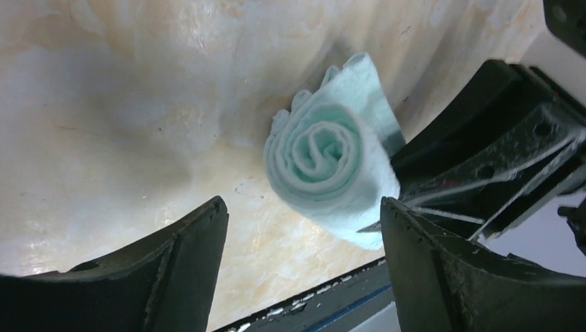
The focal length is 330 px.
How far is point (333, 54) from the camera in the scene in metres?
0.172

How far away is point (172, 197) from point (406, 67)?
0.548ft

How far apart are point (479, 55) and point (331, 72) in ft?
0.573

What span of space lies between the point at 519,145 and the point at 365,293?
0.954 ft

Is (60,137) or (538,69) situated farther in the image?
(538,69)

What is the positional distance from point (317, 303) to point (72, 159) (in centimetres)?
27.1

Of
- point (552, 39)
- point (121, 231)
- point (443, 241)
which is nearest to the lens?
point (443, 241)

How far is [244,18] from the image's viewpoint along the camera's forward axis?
132 mm

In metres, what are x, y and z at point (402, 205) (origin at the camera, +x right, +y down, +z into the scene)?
(0.044, 0.016, 0.129)

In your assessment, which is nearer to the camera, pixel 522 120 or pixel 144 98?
pixel 144 98

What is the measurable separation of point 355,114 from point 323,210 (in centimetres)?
5.0

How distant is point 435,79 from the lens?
0.245 m

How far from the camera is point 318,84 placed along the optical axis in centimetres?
17.6

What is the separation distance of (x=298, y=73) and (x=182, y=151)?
0.223ft

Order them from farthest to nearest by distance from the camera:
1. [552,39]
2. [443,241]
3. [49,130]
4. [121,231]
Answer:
[552,39]
[121,231]
[49,130]
[443,241]

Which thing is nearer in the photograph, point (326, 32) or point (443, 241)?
point (443, 241)

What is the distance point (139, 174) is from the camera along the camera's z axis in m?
0.141

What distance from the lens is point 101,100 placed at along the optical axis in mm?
117

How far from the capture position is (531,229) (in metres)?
0.708

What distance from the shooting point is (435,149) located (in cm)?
19.0

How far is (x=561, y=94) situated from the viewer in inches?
6.49

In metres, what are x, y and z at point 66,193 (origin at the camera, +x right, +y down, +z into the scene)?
(-0.087, 0.011, 0.127)

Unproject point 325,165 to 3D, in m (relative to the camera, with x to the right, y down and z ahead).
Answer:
(0.016, 0.000, 0.160)
